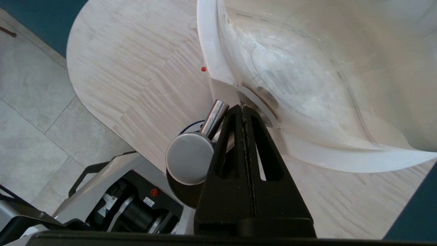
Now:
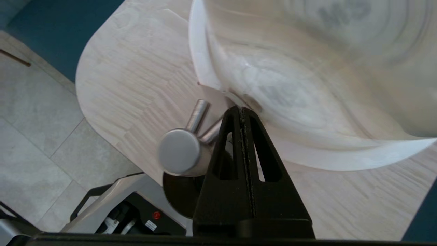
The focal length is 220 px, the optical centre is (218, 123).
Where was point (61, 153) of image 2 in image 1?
[56, 129]
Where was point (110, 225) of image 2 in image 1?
[108, 201]
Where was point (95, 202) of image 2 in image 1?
[93, 179]
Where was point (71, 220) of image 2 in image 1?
[70, 195]
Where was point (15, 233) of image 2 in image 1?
[13, 214]
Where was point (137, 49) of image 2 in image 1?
[132, 24]
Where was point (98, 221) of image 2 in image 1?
[97, 197]
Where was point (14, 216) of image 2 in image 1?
[12, 196]
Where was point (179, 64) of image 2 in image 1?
[177, 42]
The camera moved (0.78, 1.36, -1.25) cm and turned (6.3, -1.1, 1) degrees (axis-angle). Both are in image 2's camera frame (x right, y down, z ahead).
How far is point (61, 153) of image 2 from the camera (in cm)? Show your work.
Same point in image 1: (56, 129)
Lens distortion: small
Without the rotation = (56, 129) rotated by (-6.3, 1.1, -1) degrees = (61, 156)
Parallax in y = 156 − 153 = 3 px, too small to triangulate
Depth ≈ 126.9 cm
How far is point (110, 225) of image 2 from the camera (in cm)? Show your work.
Same point in image 1: (108, 201)
Lens distortion: small
Without the rotation = (108, 201) rotated by (-6.3, 1.1, -1) degrees = (110, 231)
Parallax in y = 231 − 225 = 6 px, too small to triangulate
Depth ≈ 89.4 cm
